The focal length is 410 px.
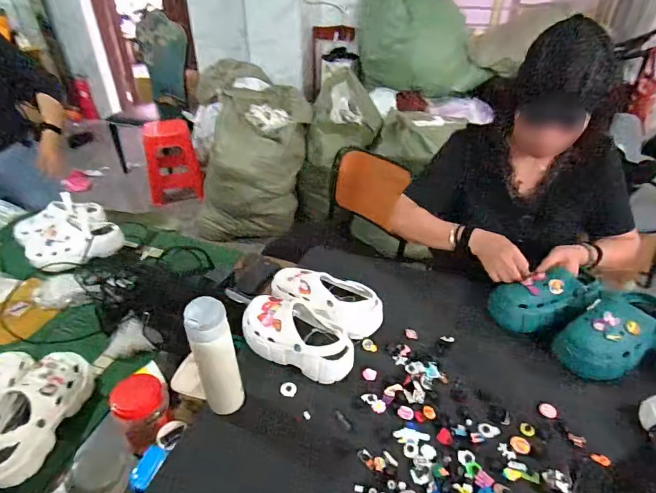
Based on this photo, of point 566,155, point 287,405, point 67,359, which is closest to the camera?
point 287,405

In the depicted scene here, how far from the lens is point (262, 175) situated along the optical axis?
2.25 metres

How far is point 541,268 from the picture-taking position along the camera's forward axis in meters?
0.88

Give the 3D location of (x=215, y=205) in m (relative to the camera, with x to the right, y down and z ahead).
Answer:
(-0.643, -0.232, 2.327)

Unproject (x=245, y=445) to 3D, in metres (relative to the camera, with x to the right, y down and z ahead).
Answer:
(-0.140, 0.336, 0.680)

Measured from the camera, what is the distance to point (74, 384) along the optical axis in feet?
2.65

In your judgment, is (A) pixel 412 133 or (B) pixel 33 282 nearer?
(B) pixel 33 282

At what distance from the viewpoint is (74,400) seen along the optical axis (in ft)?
2.58

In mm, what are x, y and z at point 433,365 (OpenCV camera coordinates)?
(203, 229, 789)

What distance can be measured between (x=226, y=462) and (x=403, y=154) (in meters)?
1.70

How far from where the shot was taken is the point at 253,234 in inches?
94.05

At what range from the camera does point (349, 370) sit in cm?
76.3

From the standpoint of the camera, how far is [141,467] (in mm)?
630

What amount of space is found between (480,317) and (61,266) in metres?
1.09

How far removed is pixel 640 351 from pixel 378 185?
1.07 meters

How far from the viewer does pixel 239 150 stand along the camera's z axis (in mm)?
2192

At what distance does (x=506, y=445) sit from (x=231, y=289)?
0.74 meters

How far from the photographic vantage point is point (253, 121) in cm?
222.9

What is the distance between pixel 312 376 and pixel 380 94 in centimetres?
231.0

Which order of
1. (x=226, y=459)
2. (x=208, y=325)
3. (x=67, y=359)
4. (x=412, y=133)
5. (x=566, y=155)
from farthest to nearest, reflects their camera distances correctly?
(x=412, y=133)
(x=566, y=155)
(x=67, y=359)
(x=226, y=459)
(x=208, y=325)

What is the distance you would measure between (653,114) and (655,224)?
1.920 feet

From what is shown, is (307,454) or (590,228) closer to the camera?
(307,454)

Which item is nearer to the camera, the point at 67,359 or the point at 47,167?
the point at 67,359
